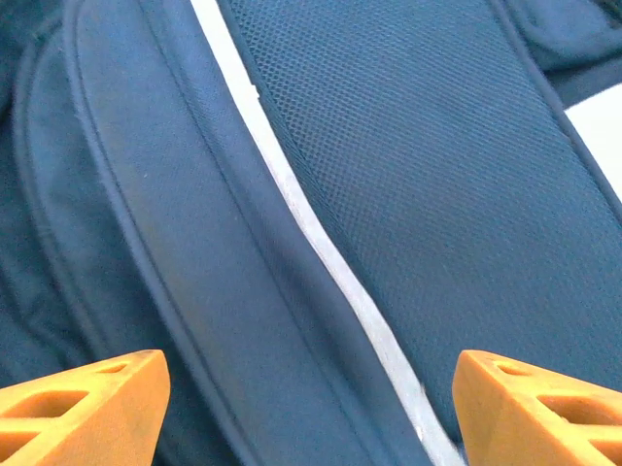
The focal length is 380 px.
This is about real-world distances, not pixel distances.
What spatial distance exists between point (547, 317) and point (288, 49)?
12.9cm

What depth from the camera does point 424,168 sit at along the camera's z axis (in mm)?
134

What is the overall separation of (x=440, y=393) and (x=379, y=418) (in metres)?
0.022

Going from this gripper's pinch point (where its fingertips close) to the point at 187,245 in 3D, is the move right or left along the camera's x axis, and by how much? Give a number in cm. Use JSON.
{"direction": "left", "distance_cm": 3.8}

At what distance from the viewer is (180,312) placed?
4.50 inches

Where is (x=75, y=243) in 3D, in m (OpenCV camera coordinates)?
(-0.076, 0.004, 0.124)

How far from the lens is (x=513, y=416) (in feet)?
0.224

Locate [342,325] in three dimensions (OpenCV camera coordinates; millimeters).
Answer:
(11, 31, 123)

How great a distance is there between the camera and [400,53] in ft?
0.459

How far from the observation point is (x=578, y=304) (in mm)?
130

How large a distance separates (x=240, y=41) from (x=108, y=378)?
0.366 ft

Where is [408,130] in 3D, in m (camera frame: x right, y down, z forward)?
(0.036, -0.036, 0.136)

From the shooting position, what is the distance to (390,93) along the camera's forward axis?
138 mm

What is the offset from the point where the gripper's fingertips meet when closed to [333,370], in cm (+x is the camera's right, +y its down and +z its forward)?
(0.7, 1.1, 2.9)

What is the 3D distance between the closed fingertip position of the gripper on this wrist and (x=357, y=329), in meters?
0.032

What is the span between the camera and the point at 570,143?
0.140 m

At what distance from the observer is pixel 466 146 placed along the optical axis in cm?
13.5

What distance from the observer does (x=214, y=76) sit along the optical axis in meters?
0.129

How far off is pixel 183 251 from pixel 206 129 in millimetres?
42

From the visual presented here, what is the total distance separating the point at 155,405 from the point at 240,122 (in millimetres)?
88

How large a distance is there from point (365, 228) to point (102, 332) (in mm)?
93

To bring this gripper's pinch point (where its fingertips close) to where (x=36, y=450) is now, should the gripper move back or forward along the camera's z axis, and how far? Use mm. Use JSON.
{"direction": "back", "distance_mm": 39}
